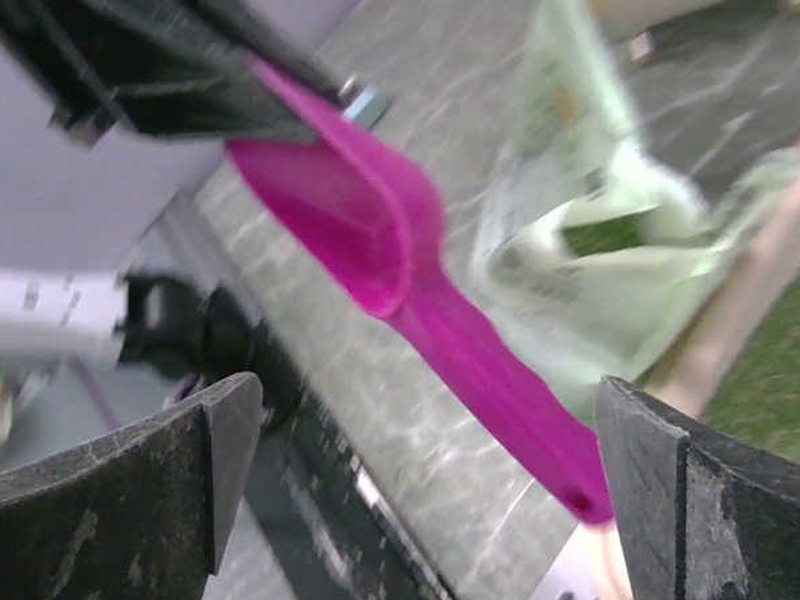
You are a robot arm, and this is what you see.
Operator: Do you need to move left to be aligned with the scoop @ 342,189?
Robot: yes
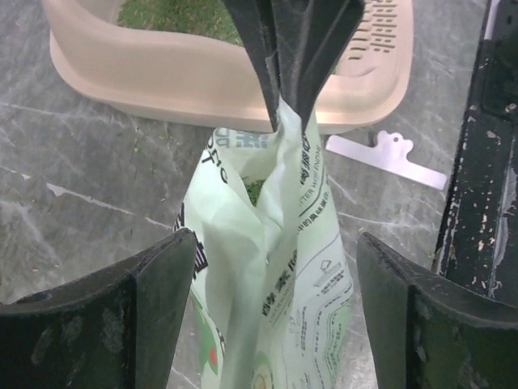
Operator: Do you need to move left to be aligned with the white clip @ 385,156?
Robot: no
